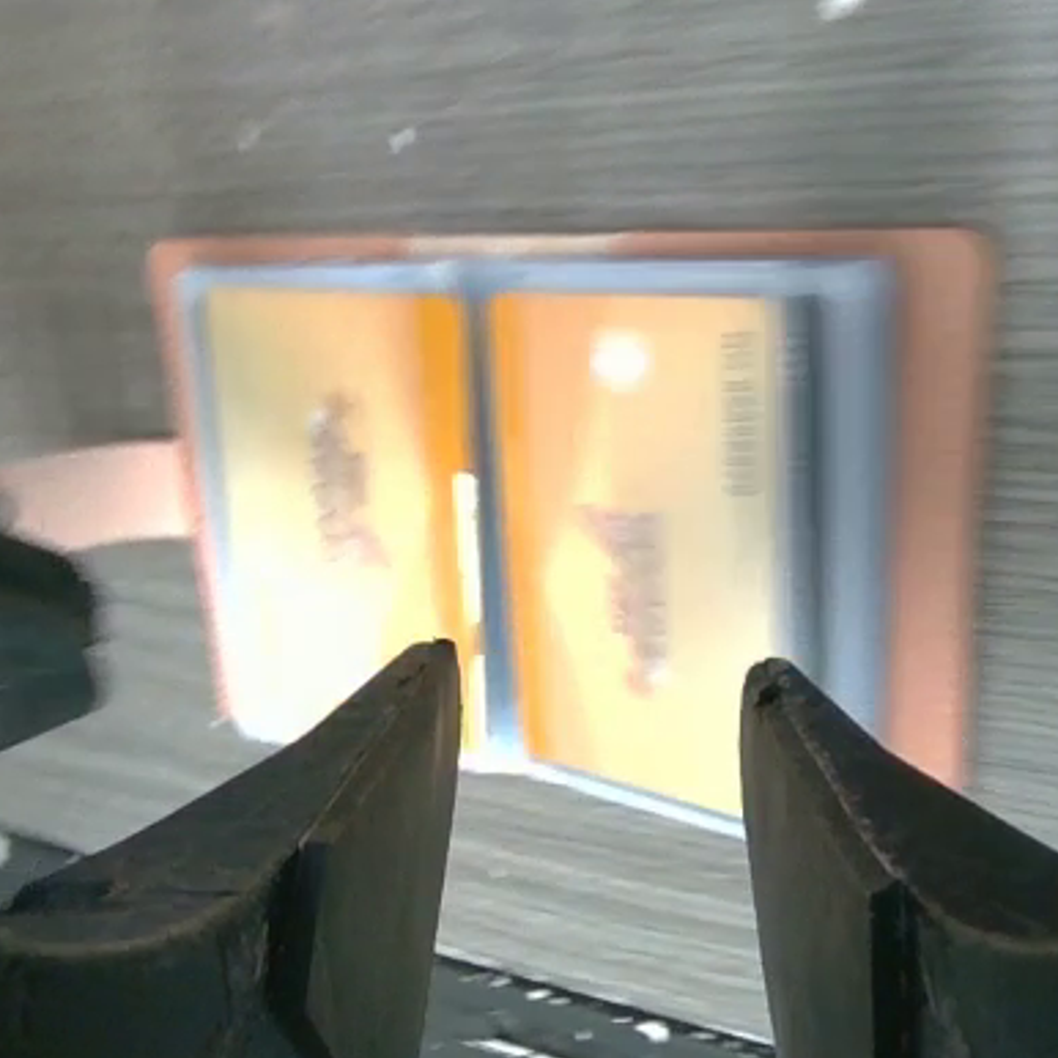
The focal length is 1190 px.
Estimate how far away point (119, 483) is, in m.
0.254
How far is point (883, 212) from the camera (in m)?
0.178
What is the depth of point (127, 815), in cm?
29.8
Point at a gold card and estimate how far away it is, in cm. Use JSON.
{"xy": [637, 374], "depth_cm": 18.5}
